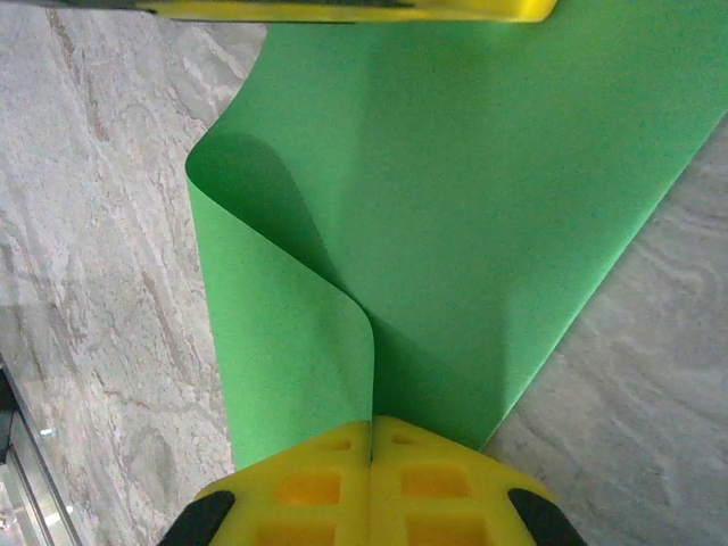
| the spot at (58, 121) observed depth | 206 millimeters |
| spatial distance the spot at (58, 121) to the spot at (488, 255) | 219 millimeters |
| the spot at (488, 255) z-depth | 80 millimeters |
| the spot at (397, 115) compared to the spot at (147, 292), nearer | the spot at (397, 115) |
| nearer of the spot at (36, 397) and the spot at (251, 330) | the spot at (251, 330) |
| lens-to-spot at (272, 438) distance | 114 millimeters |
